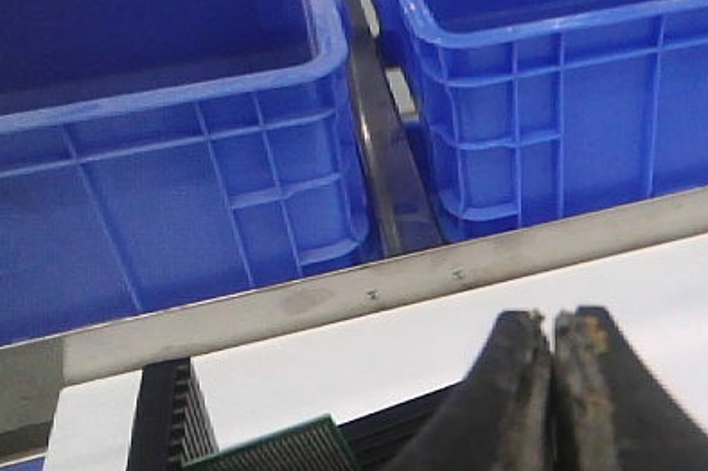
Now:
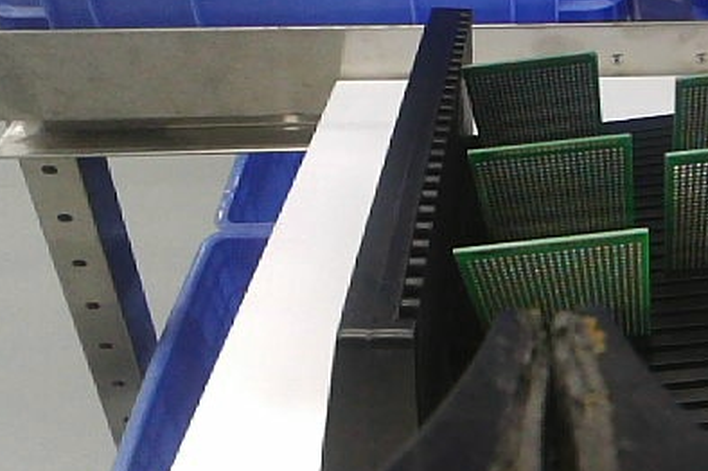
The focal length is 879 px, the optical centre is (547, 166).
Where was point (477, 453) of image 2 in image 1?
on the gripper
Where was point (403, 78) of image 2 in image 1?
[136, 373]
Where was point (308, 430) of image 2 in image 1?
out of view
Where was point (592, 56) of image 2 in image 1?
[326, 420]
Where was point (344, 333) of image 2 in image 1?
out of view
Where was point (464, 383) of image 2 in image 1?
on the gripper
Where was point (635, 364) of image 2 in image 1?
on the gripper
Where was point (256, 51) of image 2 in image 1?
out of view
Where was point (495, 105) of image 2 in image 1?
out of view
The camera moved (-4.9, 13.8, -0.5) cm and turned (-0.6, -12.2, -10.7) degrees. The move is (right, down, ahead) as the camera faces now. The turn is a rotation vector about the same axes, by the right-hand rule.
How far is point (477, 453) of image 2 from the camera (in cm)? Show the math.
Same point in image 1: it moves with the camera, so can't triangulate
Estimated depth ≈ 8.2 cm
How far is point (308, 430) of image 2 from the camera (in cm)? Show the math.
Same point in image 1: out of view, so can't triangulate
Estimated depth ≈ 32.6 cm
